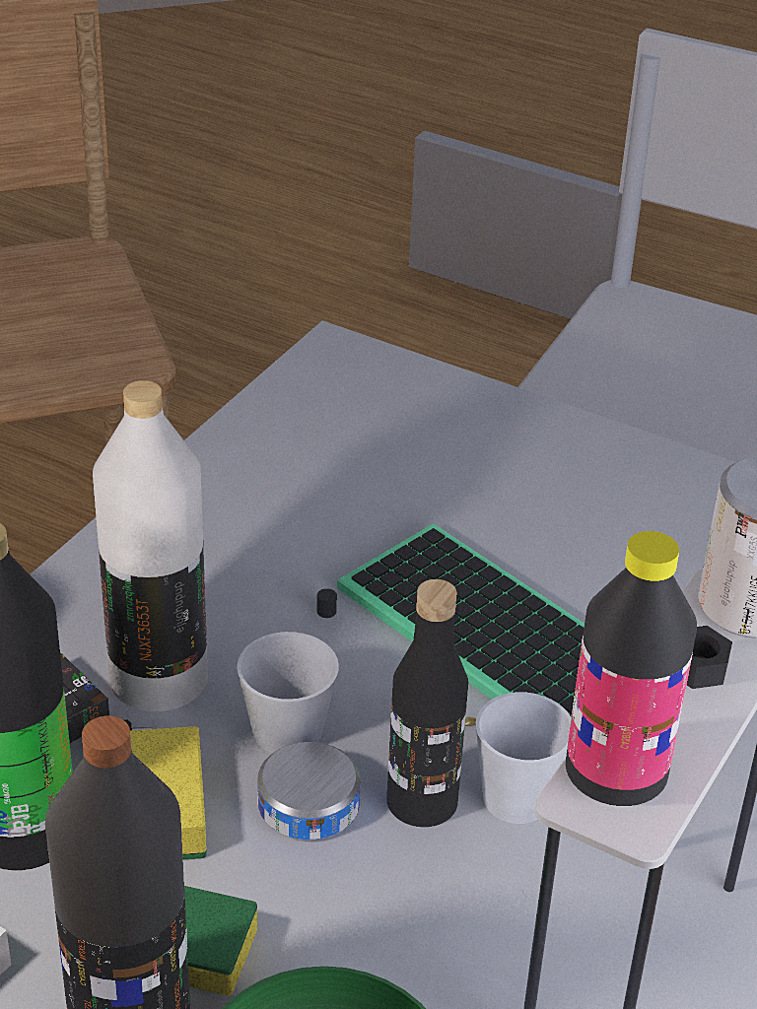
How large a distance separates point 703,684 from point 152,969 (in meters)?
0.419

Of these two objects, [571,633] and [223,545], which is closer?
[571,633]

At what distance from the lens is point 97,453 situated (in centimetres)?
307.0

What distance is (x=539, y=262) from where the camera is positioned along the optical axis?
3.419m

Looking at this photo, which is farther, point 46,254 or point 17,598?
point 46,254

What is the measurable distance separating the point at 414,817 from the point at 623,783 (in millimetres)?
393

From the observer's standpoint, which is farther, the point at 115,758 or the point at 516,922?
the point at 516,922

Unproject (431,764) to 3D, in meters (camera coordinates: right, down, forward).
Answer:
(0.042, 0.208, 1.444)

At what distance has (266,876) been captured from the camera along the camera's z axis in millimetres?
1443

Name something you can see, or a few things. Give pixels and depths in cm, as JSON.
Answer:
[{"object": "bottle", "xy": [632, 678], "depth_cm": 106.5}]

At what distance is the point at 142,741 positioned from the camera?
1499mm

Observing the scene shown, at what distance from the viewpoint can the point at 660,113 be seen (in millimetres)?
2498

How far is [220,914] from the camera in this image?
1371 millimetres

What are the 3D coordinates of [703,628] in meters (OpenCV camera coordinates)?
(0.223, 0.085, 1.237)

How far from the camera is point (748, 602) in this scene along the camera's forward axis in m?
1.238

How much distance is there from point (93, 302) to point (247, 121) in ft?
5.240

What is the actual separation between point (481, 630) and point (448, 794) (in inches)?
8.75

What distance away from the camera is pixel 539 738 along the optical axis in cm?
151.1
